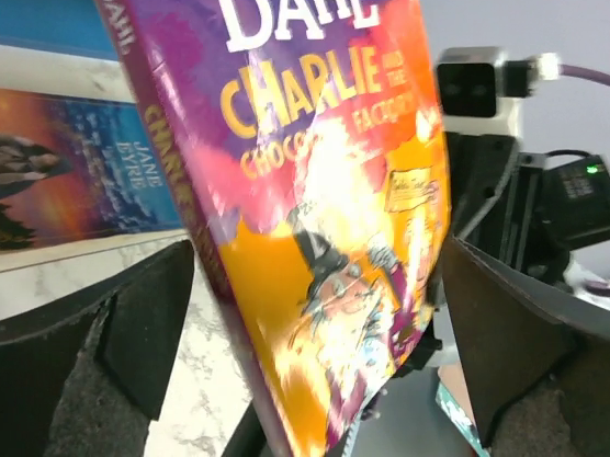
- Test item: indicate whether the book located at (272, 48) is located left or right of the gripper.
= left
